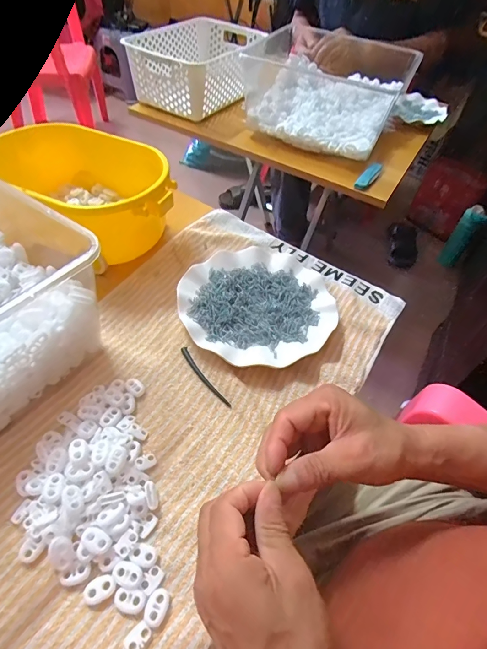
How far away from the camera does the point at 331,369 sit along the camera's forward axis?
0.409 m

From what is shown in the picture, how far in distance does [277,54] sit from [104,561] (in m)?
1.000

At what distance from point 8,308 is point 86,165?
0.365 meters

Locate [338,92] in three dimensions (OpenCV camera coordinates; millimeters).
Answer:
(210, -510, 807)

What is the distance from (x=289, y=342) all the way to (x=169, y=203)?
224 mm

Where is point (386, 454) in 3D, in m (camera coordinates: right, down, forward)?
(0.103, 0.094, 0.265)

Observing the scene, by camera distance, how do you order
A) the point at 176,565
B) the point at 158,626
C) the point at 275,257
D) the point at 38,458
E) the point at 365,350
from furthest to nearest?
the point at 275,257, the point at 365,350, the point at 38,458, the point at 176,565, the point at 158,626

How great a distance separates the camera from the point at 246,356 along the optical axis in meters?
0.396

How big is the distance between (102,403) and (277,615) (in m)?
0.236

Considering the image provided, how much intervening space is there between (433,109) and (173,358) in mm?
923

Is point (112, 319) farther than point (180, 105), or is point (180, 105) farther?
point (180, 105)

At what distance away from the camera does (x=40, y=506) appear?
29.4 centimetres

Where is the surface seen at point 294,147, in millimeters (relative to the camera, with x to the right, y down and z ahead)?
(103, -362, 751)

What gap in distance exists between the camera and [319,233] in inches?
51.02

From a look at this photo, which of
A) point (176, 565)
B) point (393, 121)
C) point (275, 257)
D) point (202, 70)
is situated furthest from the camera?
point (393, 121)

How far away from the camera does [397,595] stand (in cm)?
25.4

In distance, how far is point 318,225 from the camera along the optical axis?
1272 mm

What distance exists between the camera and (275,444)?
0.897ft

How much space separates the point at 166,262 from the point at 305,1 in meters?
1.210

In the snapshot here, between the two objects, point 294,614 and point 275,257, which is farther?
point 275,257

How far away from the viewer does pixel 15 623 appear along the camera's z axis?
0.260m

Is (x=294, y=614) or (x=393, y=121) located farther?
(x=393, y=121)

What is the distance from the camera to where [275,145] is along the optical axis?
0.758 metres
